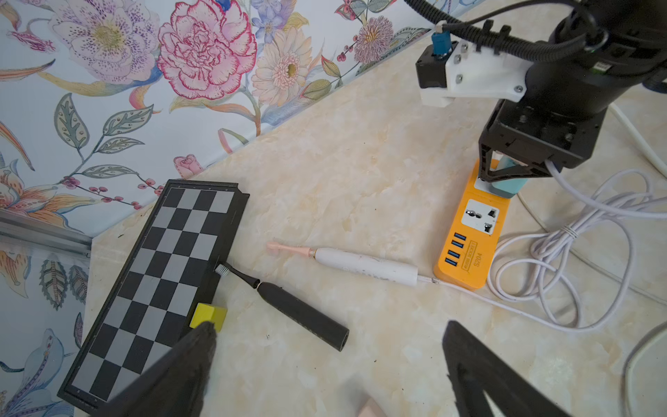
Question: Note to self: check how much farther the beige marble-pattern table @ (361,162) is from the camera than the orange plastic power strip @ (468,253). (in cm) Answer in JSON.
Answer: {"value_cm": 12.6}

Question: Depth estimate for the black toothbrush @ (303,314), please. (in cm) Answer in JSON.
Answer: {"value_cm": 29.1}

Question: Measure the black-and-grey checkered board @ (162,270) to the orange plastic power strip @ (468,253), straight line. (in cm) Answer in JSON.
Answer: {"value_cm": 42.0}

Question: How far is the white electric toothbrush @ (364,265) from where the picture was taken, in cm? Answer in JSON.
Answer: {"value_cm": 29.6}

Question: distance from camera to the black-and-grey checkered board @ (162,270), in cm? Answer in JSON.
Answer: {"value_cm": 35.3}

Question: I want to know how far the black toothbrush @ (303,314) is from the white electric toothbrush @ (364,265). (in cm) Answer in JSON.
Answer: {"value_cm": 9.5}

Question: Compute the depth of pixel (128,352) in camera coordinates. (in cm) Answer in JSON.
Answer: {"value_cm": 31.1}

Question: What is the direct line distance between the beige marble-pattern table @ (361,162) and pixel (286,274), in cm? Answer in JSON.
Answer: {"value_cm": 20.4}

